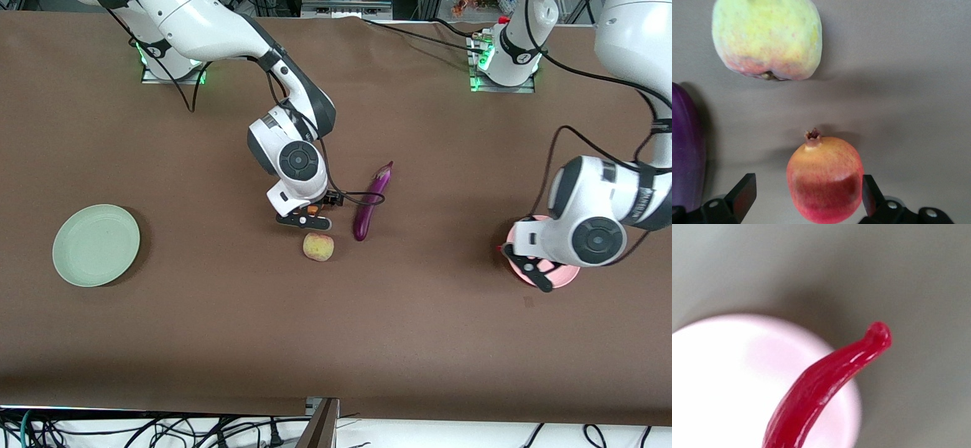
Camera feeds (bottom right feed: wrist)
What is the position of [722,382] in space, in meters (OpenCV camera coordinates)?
(-0.085, 0.040, 0.273)

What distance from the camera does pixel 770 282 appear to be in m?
0.257

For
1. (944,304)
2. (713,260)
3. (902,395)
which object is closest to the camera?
(713,260)

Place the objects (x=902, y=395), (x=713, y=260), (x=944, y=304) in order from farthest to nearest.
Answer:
(x=902, y=395), (x=944, y=304), (x=713, y=260)

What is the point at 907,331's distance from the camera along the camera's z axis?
0.286 meters

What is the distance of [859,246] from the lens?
25.6cm

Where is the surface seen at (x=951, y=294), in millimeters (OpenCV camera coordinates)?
(104, -33, 279)

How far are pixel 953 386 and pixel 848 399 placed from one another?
10.5 cm

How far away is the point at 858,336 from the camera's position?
0.281 m

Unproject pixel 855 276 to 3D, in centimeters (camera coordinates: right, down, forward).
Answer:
(2.6, -4.6, 26.3)

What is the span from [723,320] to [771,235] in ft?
0.232

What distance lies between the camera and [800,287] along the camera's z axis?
0.261 meters

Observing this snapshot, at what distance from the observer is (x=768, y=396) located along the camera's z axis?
0.932ft

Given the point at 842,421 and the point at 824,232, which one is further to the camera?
the point at 842,421

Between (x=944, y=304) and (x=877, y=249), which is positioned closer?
(x=877, y=249)

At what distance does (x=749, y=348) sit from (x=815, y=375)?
0.136 meters

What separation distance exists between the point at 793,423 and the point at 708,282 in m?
0.159

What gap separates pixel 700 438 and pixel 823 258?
0.194m

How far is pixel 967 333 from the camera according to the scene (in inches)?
11.54

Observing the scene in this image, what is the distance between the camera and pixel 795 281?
259 millimetres

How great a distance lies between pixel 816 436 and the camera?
30.0cm

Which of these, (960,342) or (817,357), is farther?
(960,342)

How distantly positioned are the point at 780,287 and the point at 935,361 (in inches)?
5.96
